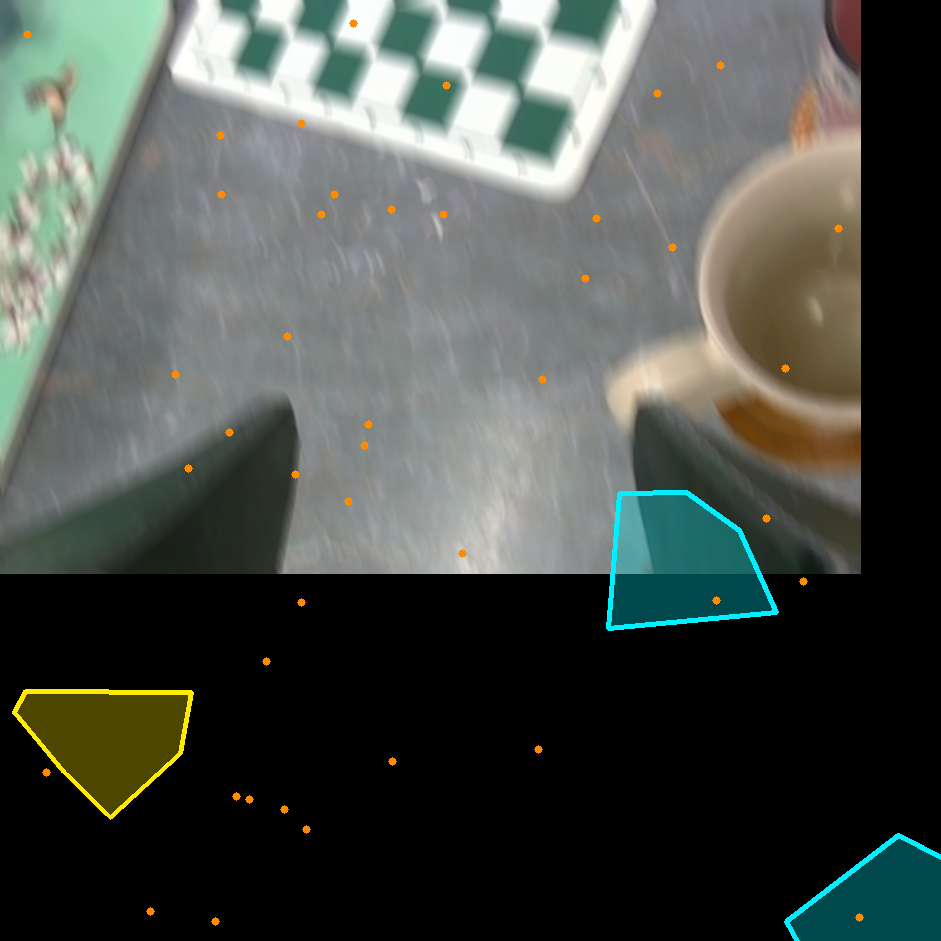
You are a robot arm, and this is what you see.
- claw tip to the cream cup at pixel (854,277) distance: 0.27 m.
